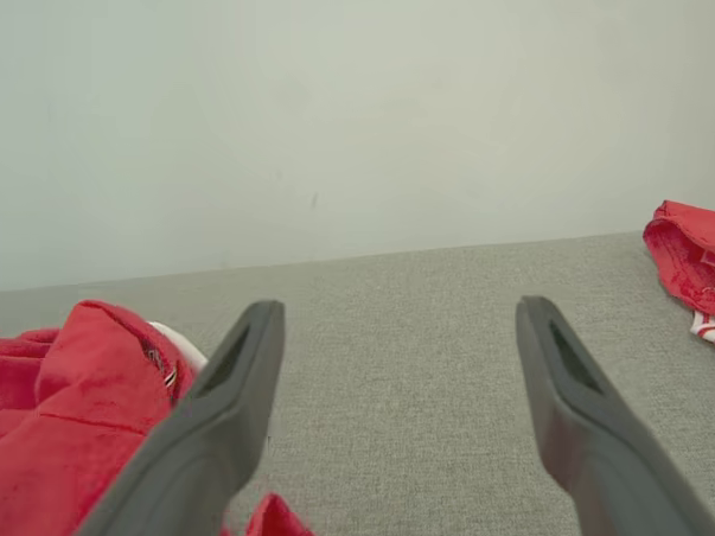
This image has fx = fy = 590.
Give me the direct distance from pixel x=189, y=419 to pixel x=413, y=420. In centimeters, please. about 20.5 cm
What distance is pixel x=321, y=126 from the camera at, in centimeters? about 62.5 cm
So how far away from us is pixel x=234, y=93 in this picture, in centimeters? about 62.4 cm
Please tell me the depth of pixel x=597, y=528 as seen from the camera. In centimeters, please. about 6.9 cm
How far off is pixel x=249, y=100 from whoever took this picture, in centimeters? about 62.4 cm
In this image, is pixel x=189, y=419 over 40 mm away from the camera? yes
